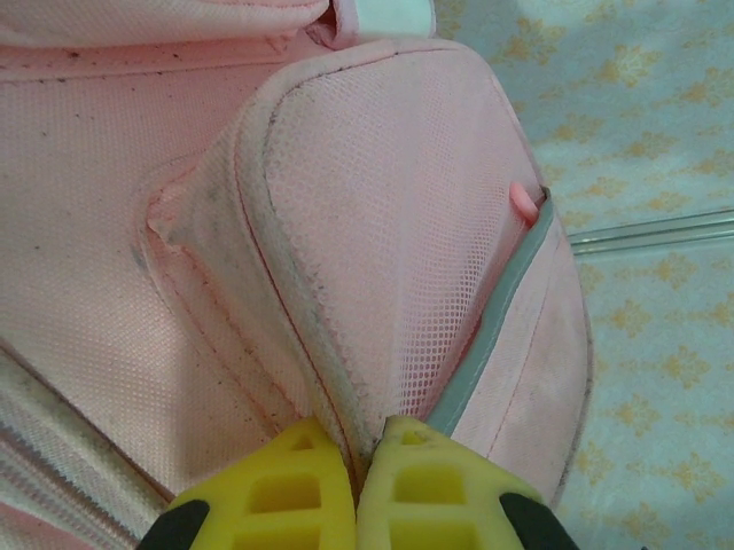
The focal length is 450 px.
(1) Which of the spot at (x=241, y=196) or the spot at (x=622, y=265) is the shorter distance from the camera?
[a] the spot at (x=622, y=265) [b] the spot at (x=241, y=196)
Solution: [b] the spot at (x=241, y=196)
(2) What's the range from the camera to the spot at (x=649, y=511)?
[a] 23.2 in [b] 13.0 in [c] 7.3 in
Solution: [a] 23.2 in
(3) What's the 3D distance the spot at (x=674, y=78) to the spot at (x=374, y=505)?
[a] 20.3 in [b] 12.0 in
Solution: [a] 20.3 in
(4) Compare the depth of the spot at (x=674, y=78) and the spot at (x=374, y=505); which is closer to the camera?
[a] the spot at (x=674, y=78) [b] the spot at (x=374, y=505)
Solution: [b] the spot at (x=374, y=505)
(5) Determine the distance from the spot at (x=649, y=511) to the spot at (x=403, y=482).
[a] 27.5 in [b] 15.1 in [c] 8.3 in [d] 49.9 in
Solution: [a] 27.5 in
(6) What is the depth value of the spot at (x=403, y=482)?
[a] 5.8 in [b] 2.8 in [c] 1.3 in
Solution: [b] 2.8 in
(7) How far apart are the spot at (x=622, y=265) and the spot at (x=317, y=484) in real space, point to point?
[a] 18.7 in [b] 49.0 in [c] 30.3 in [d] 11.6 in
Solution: [c] 30.3 in
